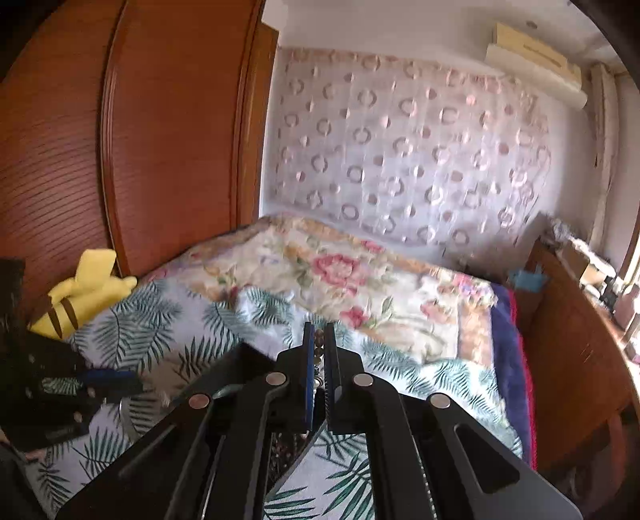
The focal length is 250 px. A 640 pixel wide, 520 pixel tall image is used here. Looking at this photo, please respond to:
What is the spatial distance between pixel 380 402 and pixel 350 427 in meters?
0.013

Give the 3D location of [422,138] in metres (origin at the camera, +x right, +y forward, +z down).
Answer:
(0.759, 1.509, -0.963)

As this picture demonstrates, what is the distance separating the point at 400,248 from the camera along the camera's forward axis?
1.965m

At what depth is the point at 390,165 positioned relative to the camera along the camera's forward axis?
170.6 centimetres

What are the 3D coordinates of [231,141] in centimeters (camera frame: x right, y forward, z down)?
(-44.0, 106.8, -64.6)

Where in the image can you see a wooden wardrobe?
(120,140)

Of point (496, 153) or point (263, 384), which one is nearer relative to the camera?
point (263, 384)

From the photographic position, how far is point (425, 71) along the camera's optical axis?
1244 mm

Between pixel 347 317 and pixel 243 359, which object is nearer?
pixel 243 359

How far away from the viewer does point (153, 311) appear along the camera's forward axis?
34.5cm

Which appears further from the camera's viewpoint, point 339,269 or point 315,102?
point 315,102

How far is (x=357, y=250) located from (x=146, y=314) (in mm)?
1057

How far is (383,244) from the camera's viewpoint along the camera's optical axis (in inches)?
79.27

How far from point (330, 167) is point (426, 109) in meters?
0.918

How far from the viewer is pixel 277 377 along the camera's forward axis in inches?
3.08

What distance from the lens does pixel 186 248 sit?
105.4 cm

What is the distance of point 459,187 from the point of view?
154.6 centimetres

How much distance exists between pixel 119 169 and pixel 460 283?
154.6 cm
